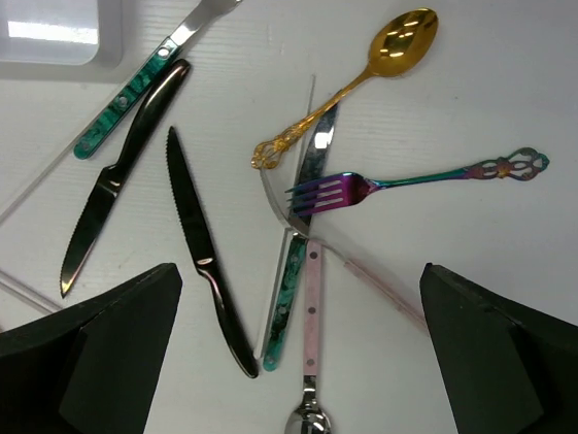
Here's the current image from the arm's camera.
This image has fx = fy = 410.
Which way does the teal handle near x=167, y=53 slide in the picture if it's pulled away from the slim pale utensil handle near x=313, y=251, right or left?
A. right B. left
B
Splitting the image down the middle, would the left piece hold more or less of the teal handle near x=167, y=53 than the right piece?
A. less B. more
B
